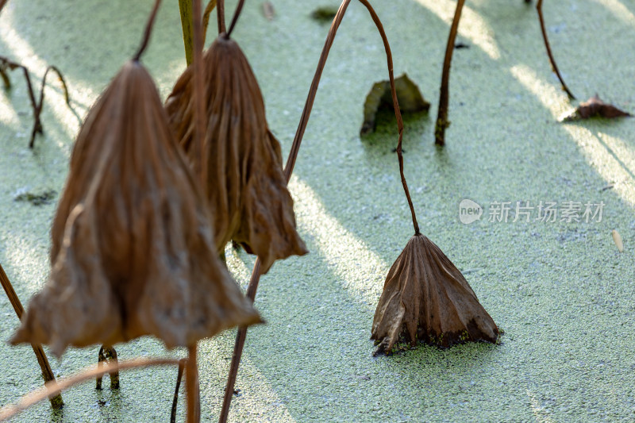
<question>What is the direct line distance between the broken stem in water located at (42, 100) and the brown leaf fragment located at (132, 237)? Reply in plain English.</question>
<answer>Estimated: 86 centimeters.</answer>
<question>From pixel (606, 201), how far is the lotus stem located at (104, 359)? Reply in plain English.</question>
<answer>It's about 74 centimeters.</answer>
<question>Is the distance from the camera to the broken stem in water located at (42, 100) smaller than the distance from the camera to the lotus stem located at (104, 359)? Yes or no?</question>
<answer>no</answer>
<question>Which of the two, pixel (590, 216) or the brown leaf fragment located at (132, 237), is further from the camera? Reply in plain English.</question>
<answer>Pixel (590, 216) is further.</answer>
